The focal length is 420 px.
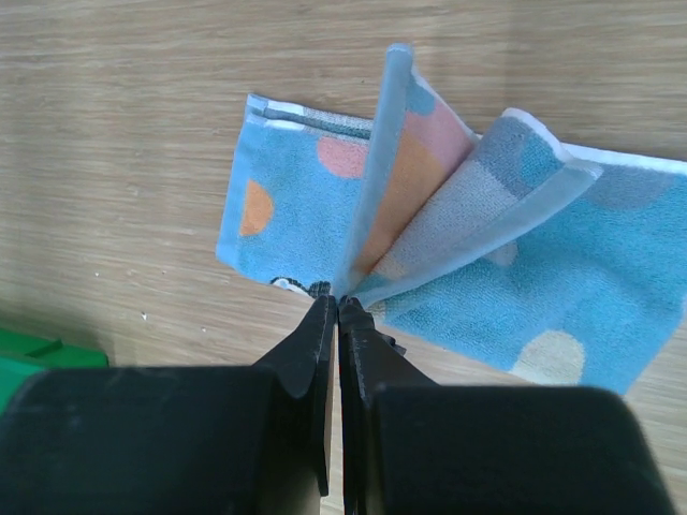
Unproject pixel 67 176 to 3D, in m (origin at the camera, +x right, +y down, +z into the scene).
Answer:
(-0.252, -0.073, 0.378)

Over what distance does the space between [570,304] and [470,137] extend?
0.112 m

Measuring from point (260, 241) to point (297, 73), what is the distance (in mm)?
120

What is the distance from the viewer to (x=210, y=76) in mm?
307

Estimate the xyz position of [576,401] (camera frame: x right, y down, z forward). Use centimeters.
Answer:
(1.8, 1.1, 3.3)

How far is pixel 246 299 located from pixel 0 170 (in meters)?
0.292

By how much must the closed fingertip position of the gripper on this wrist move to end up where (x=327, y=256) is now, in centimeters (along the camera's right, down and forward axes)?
(-0.9, -1.8, 14.3)

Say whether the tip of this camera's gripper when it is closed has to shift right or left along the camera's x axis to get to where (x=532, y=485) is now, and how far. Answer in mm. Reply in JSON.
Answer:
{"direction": "right", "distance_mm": 16}

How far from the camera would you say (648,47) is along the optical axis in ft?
0.708

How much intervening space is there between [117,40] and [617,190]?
0.369 meters

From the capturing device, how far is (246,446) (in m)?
0.034

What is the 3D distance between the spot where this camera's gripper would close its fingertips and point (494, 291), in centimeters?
13.7

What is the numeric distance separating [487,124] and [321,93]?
0.361 feet

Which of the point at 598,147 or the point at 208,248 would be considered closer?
the point at 598,147

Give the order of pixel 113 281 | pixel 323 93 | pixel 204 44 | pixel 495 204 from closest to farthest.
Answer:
pixel 495 204 < pixel 323 93 < pixel 204 44 < pixel 113 281

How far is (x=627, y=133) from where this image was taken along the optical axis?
227 millimetres

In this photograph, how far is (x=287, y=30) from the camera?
11.01 inches

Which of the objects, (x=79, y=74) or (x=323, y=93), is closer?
(x=323, y=93)

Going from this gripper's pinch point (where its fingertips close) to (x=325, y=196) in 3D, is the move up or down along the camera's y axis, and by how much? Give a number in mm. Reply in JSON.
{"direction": "up", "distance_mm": 59}

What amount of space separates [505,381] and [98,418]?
284mm

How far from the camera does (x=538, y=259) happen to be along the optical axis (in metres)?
0.245

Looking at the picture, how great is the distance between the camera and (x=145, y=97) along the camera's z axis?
0.330 m

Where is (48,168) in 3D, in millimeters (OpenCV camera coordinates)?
(-273, -81, 384)

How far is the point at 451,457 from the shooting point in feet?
0.099

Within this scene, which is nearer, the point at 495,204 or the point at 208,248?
the point at 495,204

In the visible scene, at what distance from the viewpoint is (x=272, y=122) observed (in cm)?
29.0

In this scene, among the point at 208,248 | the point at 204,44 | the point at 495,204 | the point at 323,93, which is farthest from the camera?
the point at 208,248
